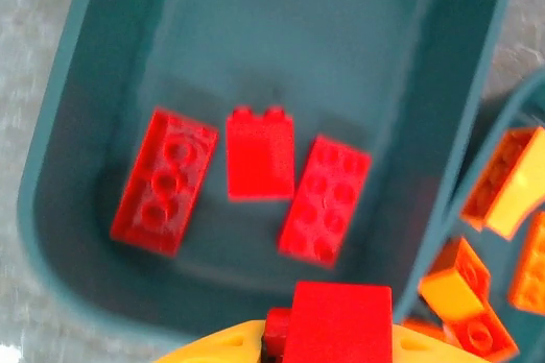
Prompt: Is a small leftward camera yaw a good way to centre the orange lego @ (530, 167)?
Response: No.

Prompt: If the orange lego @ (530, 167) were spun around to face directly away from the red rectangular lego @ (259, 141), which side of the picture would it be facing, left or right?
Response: Right.

